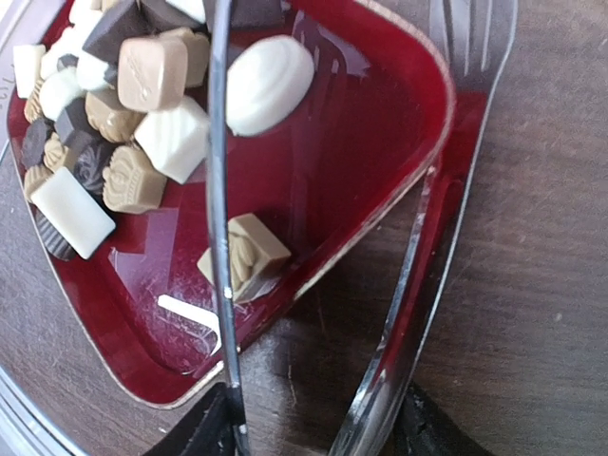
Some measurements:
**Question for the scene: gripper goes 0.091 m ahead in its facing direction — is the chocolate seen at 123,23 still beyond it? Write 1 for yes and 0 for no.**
0

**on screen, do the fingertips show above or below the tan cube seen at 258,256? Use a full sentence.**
In the 2D image, the fingertips are below the tan cube seen at 258,256.

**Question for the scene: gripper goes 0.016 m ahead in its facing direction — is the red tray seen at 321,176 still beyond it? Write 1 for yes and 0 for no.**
1

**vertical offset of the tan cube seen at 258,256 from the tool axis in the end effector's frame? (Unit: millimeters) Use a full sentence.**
For the arm to point straight at the tan cube seen at 258,256, its up/down shift in the tool frame is 41 mm up.

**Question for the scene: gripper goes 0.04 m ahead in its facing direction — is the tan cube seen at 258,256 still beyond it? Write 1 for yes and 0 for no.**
0

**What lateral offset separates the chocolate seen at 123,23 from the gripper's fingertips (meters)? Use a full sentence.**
The left/right gap between the gripper fingers and the chocolate seen at 123,23 measures 0.075 m to the left.

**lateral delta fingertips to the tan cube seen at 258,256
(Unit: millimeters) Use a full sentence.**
The side-to-side move that centers the gripper on the tan cube seen at 258,256 is 17 mm to the left.

